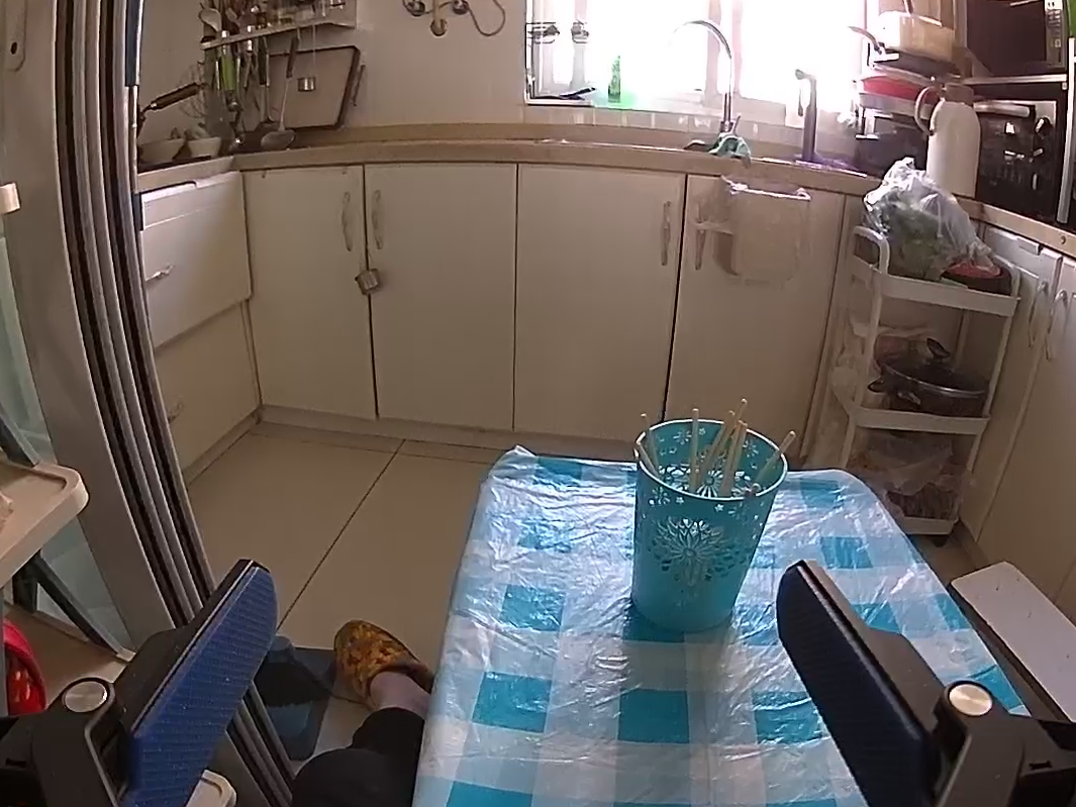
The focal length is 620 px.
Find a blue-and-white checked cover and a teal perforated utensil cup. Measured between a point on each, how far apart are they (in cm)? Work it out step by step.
Blue-and-white checked cover: pixel (670, 725), depth ≈ 42.5 cm
Teal perforated utensil cup: pixel (705, 533), depth ≈ 46.3 cm
Difference in the image plane ≈ 15.1 cm
Depth difference = 46.3 − 42.5 = 3.8 cm
Straight-line distance = √(difference in the image plane² + depth difference²) = √(15.1² + 3.8²) = 15.6 cm
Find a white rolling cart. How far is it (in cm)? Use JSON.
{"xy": [911, 420], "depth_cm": 112.1}
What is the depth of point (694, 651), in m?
0.499
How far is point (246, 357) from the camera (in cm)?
158.6
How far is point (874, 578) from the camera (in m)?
0.567
